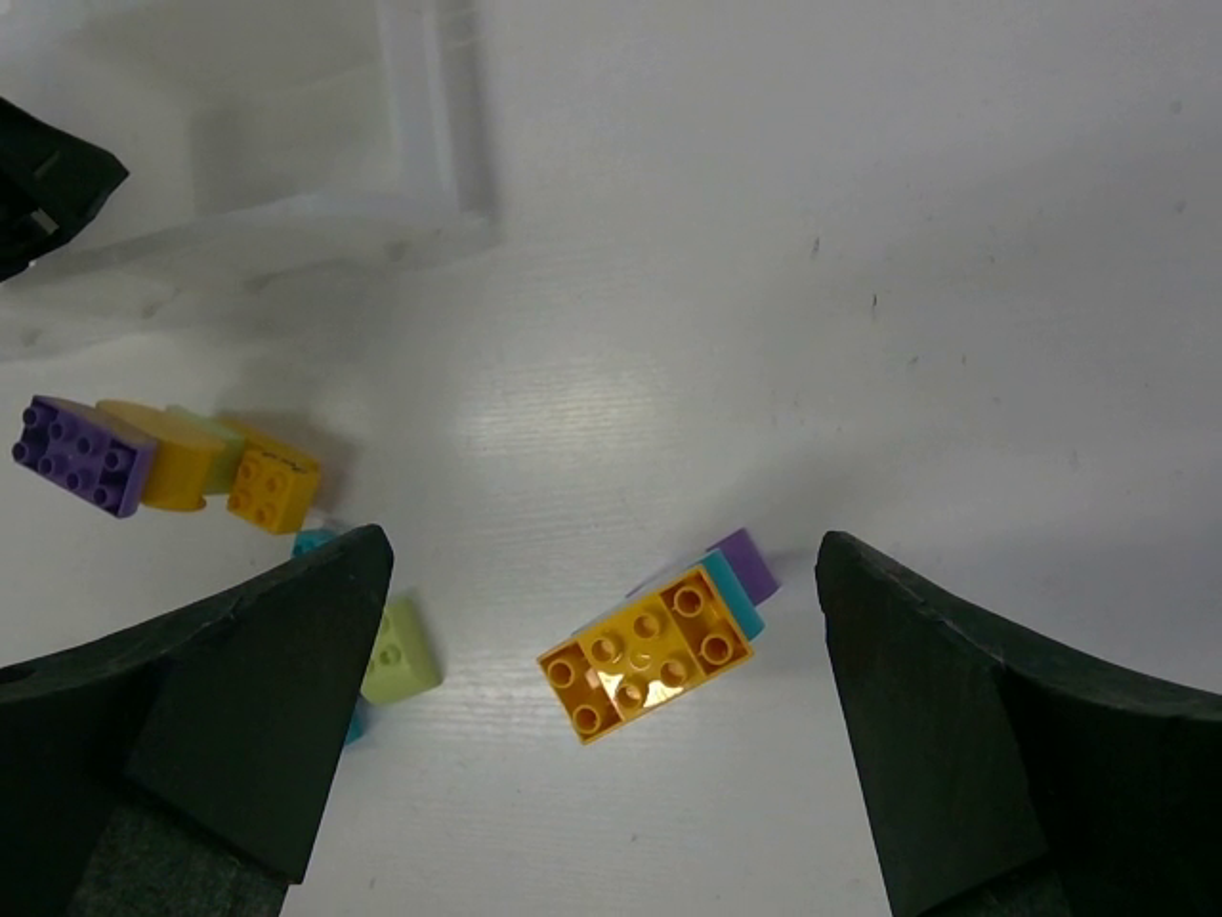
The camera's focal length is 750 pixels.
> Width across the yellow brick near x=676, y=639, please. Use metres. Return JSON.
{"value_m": 0.031}
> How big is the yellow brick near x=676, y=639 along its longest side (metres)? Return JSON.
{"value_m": 0.061}
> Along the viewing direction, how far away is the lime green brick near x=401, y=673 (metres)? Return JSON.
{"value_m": 0.360}
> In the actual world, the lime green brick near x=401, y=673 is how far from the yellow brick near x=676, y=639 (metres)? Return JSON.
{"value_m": 0.186}
